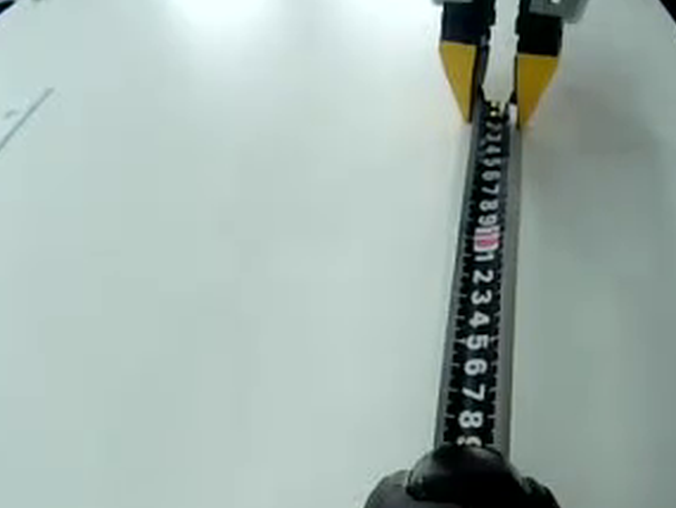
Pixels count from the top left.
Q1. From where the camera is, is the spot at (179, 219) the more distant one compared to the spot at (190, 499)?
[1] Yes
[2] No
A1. 1

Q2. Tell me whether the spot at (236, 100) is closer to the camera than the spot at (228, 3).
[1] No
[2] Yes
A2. 2

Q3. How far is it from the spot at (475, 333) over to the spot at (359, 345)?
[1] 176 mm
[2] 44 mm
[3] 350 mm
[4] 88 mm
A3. 2

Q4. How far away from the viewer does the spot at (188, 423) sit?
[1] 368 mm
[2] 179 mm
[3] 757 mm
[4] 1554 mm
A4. 2

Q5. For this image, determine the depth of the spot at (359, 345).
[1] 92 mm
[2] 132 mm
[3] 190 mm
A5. 3

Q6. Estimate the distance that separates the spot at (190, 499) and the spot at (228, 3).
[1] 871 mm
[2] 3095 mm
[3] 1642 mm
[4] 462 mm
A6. 4

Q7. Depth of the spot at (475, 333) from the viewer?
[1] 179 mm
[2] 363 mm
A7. 1

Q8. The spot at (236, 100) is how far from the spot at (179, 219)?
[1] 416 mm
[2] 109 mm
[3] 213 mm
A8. 2

